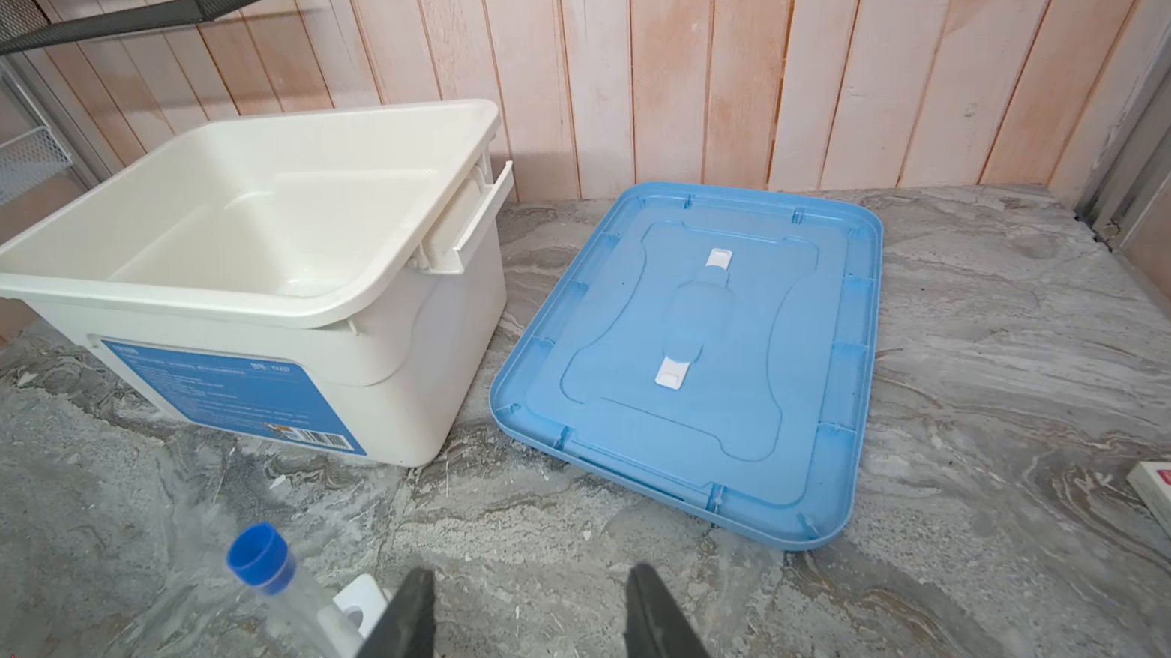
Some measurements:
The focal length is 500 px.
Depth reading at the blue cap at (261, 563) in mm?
161
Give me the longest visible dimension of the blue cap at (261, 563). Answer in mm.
22
